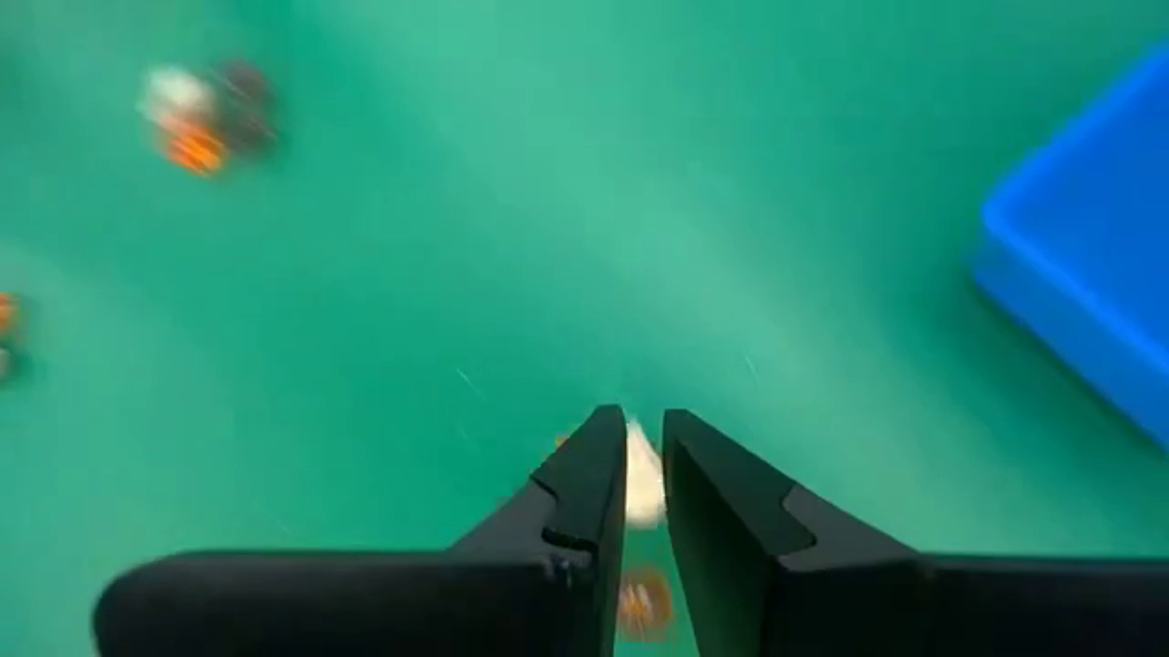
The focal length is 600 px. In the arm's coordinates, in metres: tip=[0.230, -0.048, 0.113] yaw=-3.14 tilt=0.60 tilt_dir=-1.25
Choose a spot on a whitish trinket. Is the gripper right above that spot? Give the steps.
Whitish trinket: pixel (642, 469)
Spot straight below the gripper: (684, 443)
Offset right in the image ≈ -0.015 m
Offset up in the image ≈ -0.009 m
Image right, in the arm's axes = (cos(yaw), sin(yaw)) = (cos(-3.14), sin(-3.14)) = (-1.000, -0.002)
Image up, in the arm's axes = (-sin(yaw), cos(yaw)) = (0.002, -1.000)
Move = offset right × image right + offset up × image up = -0.015 × (-1.000, -0.002) + (-0.009) × (0.002, -1.000) = (0.015, 0.009) m
New position = tip + move = (0.230, -0.048) + (0.015, 0.009) = (0.245, -0.039) m
Distance to move = √(0.015² + 0.009²) = 0.017 m
Lined up (within 0.02 m)? 0.017 < 0.02, so yes
